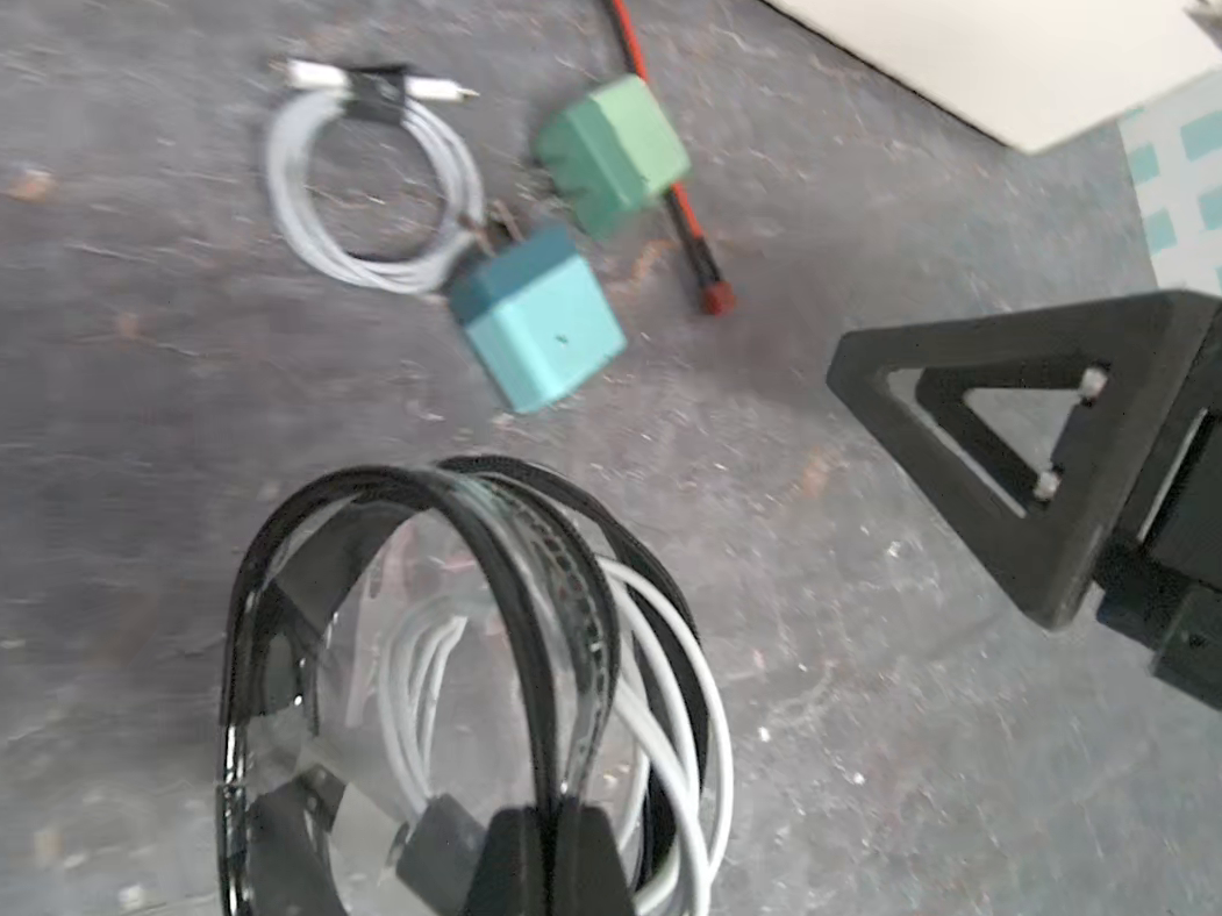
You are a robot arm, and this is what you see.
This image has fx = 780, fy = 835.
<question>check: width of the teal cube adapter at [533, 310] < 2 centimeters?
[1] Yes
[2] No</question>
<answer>2</answer>
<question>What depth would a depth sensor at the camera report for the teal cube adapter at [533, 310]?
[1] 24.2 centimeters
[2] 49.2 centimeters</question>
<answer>1</answer>
